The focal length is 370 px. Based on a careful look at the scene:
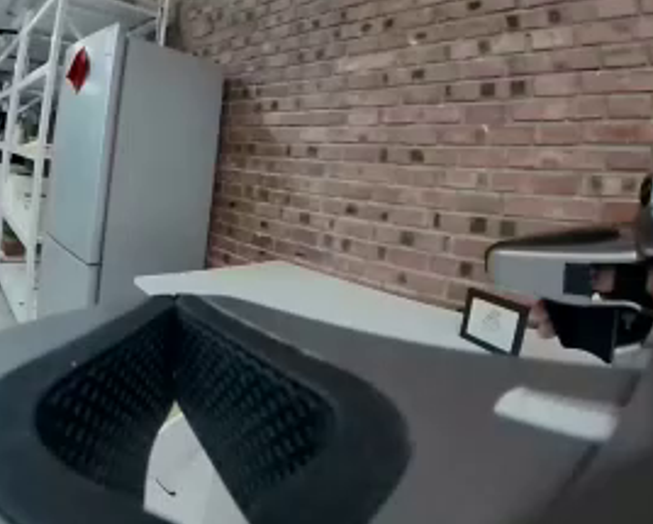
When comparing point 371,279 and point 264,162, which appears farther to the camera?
point 264,162

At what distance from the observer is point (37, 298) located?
4.508 feet

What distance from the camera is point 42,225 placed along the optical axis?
128.5 centimetres

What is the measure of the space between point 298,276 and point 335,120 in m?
0.530

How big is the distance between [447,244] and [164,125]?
3.282 feet

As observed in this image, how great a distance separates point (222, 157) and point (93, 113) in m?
0.620

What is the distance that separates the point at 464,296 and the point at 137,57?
4.125 ft

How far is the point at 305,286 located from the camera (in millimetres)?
1159

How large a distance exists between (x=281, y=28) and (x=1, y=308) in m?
2.224

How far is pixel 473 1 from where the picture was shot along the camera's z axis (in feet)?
3.045

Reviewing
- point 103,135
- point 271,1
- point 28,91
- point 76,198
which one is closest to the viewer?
point 103,135

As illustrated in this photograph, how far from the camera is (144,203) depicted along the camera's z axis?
119.3 centimetres

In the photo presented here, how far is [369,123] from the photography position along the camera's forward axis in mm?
1165

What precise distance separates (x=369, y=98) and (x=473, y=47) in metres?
0.352

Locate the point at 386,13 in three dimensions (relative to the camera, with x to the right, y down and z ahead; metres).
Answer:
(0.248, -0.761, 1.055)

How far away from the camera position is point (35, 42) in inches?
73.57

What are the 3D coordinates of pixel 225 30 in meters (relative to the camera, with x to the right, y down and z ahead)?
(-0.404, -1.035, 1.409)

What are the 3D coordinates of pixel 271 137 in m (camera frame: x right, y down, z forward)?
(-0.192, -0.465, 1.364)

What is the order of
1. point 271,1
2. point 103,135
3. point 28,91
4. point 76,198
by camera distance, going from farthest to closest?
point 28,91 → point 271,1 → point 76,198 → point 103,135

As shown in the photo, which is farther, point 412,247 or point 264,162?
point 264,162

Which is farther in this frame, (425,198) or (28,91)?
(28,91)

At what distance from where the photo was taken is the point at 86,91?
1.006m

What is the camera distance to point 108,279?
115.3cm
